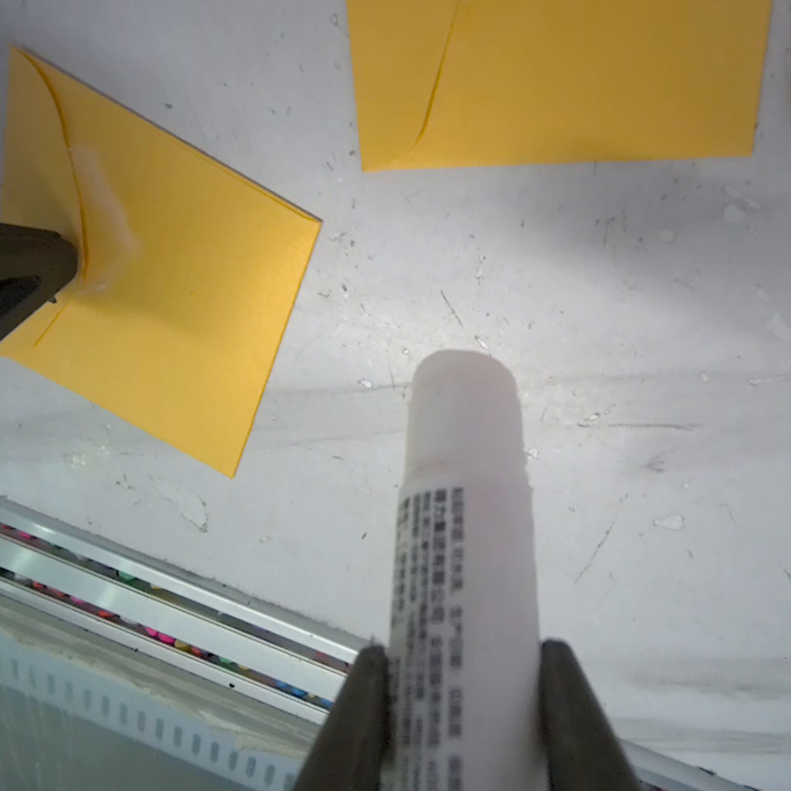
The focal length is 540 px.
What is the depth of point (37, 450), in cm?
23.7
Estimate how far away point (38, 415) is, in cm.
22.9
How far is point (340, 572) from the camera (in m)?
0.231
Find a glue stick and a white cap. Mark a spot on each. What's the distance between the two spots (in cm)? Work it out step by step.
Glue stick: at (465, 770), depth ≈ 6.8 cm
White cap: at (465, 405), depth ≈ 9.9 cm
Difference in the image plane ≈ 4.1 cm
Depth difference = 9.9 - 6.8 = 3.1 cm
Distance = √(difference in the image plane² + depth difference²) = √(4.1² + 3.1²) = 5.1 cm
